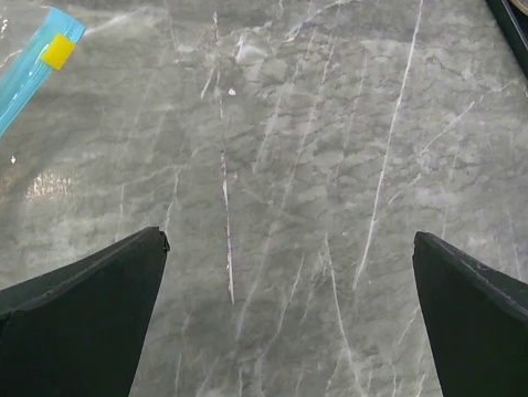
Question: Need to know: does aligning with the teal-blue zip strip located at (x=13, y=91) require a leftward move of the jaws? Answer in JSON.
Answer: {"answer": true}

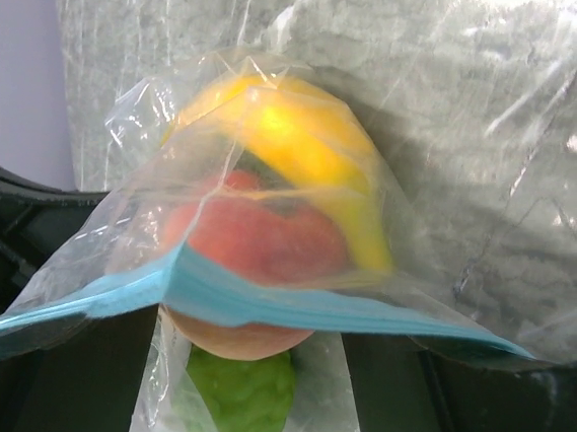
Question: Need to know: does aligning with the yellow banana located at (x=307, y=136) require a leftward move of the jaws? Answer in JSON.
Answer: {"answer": false}

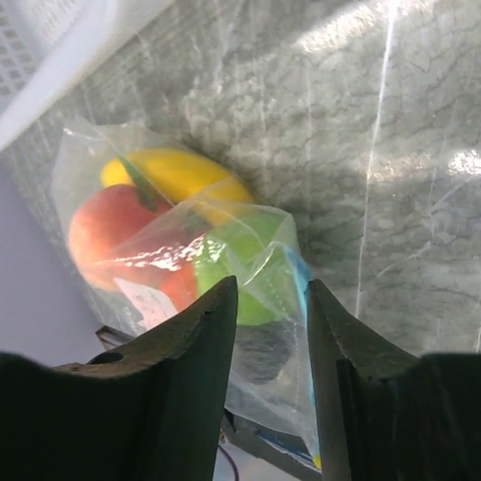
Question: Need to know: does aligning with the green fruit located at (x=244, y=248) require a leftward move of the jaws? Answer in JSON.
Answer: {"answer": true}

